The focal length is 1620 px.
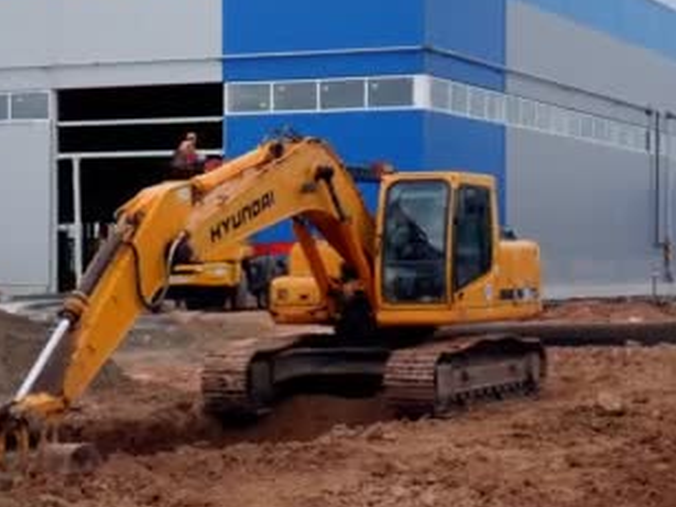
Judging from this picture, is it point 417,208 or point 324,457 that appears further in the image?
point 417,208

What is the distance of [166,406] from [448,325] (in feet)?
10.8

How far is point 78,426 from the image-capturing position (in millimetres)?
15591

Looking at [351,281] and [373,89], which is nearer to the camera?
[351,281]

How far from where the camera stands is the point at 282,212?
14601 millimetres

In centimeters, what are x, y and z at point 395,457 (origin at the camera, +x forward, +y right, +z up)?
(1296, 46, -164)

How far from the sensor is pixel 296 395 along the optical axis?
16.4m

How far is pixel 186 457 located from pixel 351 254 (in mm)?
3829

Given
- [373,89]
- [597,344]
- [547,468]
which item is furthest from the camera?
[373,89]

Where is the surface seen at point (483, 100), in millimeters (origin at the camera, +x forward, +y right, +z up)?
(37225, 3344, 3521)

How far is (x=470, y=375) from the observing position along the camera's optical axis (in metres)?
16.3

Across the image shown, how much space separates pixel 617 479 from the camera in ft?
38.6

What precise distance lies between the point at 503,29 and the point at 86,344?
28.1m

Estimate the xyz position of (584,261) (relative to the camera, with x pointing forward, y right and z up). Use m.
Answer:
(42.07, 6.44, -0.20)

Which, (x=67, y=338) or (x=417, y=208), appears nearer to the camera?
(x=67, y=338)

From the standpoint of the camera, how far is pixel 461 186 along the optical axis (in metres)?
16.4

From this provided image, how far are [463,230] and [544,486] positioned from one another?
514 cm

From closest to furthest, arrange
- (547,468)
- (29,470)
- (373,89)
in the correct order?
(29,470), (547,468), (373,89)

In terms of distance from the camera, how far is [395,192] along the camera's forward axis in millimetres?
16286

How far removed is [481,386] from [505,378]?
898mm

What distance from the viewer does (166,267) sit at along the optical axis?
40.2ft

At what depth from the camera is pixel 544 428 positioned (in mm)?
14654

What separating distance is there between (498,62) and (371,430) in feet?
79.9
